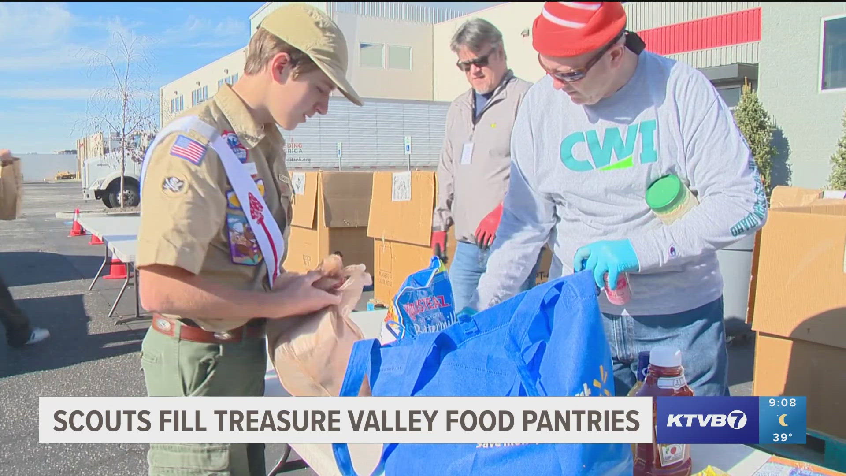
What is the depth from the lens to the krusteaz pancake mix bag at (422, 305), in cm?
167.3
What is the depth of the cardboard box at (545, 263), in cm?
494.9
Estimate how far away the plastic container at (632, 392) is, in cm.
157.2
